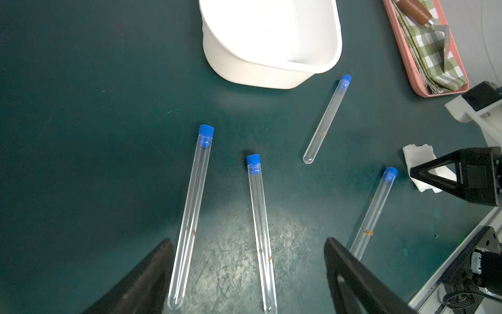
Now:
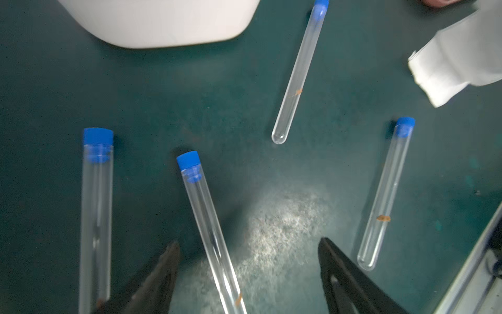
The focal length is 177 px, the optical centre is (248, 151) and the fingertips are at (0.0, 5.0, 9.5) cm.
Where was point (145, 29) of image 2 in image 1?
[241, 73]
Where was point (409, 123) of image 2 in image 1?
[394, 172]
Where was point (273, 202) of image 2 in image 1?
[297, 202]
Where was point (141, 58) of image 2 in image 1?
[233, 87]
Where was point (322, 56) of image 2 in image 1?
[341, 112]
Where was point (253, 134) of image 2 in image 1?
[291, 153]
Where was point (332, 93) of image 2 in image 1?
[345, 138]
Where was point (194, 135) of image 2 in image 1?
[256, 144]
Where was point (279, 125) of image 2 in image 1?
[309, 151]
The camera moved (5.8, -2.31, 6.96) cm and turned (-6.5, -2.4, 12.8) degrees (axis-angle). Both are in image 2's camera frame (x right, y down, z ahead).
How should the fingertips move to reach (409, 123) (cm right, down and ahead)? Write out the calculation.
Match in image 1: (394, 172)
Lens distortion: small
With the camera's turn undone = (394, 172) rotated by (6.5, 2.4, -12.8) degrees = (406, 117)
Shift in y = 117 − 123 = -6 px, too small to triangulate
Depth by eye ≈ 19.6 cm
Right of the camera ≈ 18.0 cm
Down from the camera ≈ -2.9 cm
Offset = (right, down, depth) − fingertips = (18.0, -2.9, 19.6) − (0.0, 5.0, 9.5) = (18.0, -7.9, 10.1) cm
If I closed now, would that point be between the fingertips? no
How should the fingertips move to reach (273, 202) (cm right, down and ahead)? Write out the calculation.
Match in image 1: (297, 202)
Lens distortion: small
With the camera's turn undone = (297, 202) rotated by (6.5, 2.4, -12.8) degrees = (312, 169)
Shift in x = 312 − 273 = 39 px
Pixels from centre = 312 − 248 = 64 px
Depth = (focal length × move right − pixels from centre × move ahead) / shift = (177 × 5.8 − 64 × 6.96) / 39 = (1026.6 − 445.44) / 39 = 581.16 / 39 = 14.9 cm
Right of the camera ≈ 2.2 cm
Down from the camera ≈ 4.1 cm
Offset = (right, down, depth) − fingertips = (2.2, 4.1, 14.9) − (0.0, 5.0, 9.5) = (2.2, -0.9, 5.4) cm
If I closed now, would that point be between the fingertips? no
